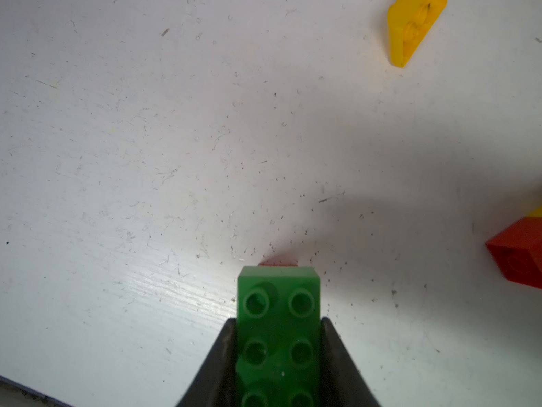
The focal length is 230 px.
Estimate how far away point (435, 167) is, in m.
0.190
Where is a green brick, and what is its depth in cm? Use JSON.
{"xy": [278, 311], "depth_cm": 8.3}
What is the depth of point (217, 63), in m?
0.195
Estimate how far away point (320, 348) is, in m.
0.083
